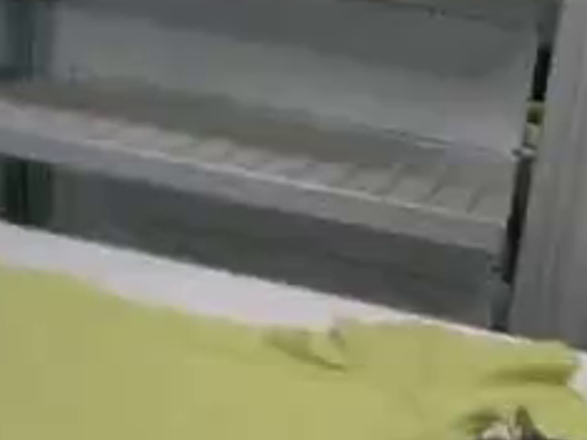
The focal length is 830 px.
Query: How far is it from the surface at [493, 113] over to the surface at [505, 231], in metres? Reply in plain English.
Result: The distance from the surface at [493, 113] to the surface at [505, 231] is 0.40 metres.
Query: does the surface at [515, 126] sit closer to the lens than the surface at [523, 381] does
Result: no
Query: Which of the surface at [203, 426] or the surface at [261, 143] is the shorter distance from the camera? Reply in plain English.
Result: Comparing the surface at [203, 426] and the surface at [261, 143], the smaller distance from the camera belongs to the surface at [203, 426].
Query: Please estimate how far the surface at [261, 143] lies from the surface at [203, 426]. Give it in metres. Reply in plain English.
Result: The real-world distance between the surface at [261, 143] and the surface at [203, 426] is approximately 0.89 metres.
Query: Which of the surface at [493, 113] and the surface at [505, 231] is at the greater distance from the camera? Reply in plain English.
Result: Comparing the surface at [493, 113] with the surface at [505, 231], the object at greater depth is the surface at [493, 113].
